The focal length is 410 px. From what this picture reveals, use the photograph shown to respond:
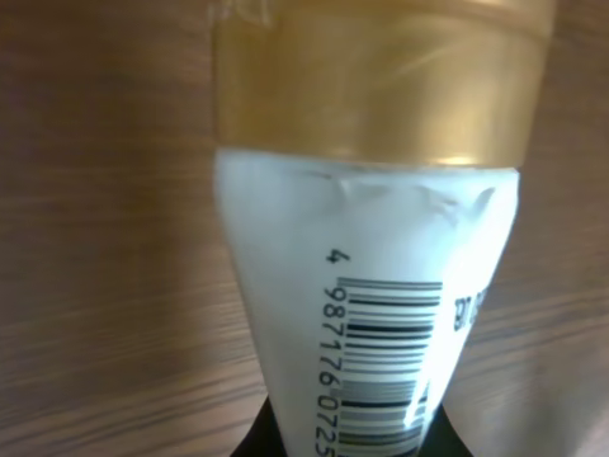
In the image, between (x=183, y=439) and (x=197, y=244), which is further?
(x=197, y=244)

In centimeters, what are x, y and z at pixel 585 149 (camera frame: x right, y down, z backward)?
(15.6, -4.4, -21.4)

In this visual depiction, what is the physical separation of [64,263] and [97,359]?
0.108ft

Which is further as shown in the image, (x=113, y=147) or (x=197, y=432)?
(x=113, y=147)

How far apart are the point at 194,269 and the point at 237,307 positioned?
2.1cm

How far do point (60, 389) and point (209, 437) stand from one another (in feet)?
0.300

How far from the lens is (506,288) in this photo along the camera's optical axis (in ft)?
0.678

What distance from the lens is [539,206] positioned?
0.206 meters

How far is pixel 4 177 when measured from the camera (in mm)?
121

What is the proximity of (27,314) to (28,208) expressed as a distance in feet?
0.103

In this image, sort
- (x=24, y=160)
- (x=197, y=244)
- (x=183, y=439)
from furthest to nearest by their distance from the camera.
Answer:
1. (x=197, y=244)
2. (x=24, y=160)
3. (x=183, y=439)

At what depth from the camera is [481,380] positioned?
21.0 cm

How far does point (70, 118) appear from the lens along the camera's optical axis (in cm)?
12.4

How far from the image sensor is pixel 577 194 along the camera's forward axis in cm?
21.8

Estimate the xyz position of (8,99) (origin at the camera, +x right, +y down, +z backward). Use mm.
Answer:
(-80, -35, -119)

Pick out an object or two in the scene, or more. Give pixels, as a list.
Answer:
- shiny gold cap (372,76)
- black barcode (372,343)

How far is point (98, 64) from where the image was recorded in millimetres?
125

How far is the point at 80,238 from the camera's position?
13.0 centimetres
